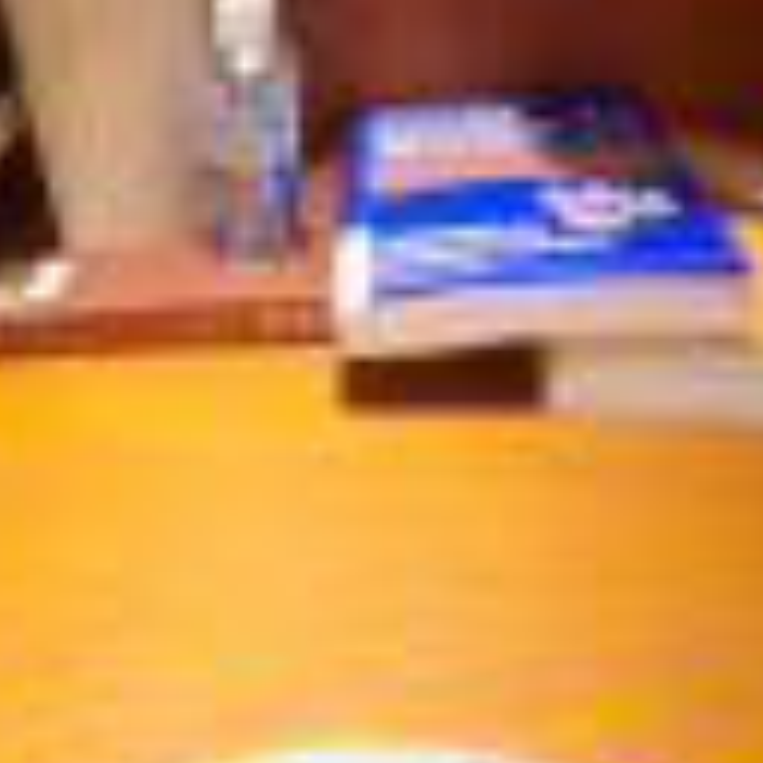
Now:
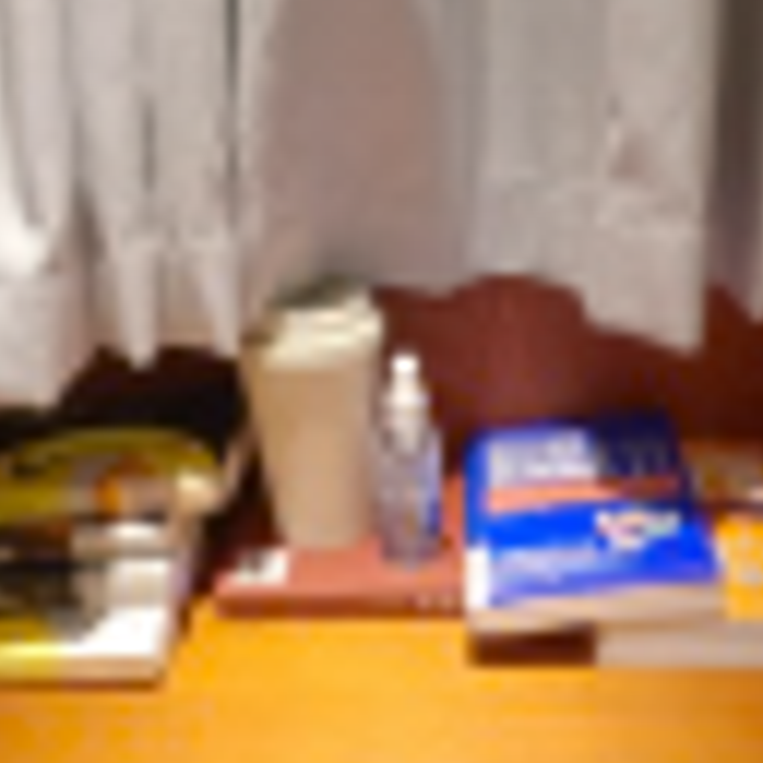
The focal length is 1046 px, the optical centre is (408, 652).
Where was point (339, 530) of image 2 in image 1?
[146, 225]
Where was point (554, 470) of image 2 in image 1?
[473, 143]
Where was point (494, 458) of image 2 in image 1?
[383, 133]
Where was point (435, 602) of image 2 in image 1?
[287, 319]
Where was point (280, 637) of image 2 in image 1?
[43, 380]
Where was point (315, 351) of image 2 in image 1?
out of view
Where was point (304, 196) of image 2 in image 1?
out of view
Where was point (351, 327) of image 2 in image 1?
out of view
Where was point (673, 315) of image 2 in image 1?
out of view
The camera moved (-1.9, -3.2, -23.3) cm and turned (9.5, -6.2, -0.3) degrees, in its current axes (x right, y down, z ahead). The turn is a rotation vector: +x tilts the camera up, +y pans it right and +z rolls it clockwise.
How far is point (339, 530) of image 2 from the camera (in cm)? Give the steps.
Same point in image 1: (146, 225)
Lens distortion: too large to triangulate
Depth ≈ 67.0 cm
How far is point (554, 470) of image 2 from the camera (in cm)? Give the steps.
Same point in image 1: (473, 143)
Lens distortion: too large to triangulate
Depth ≈ 68.5 cm
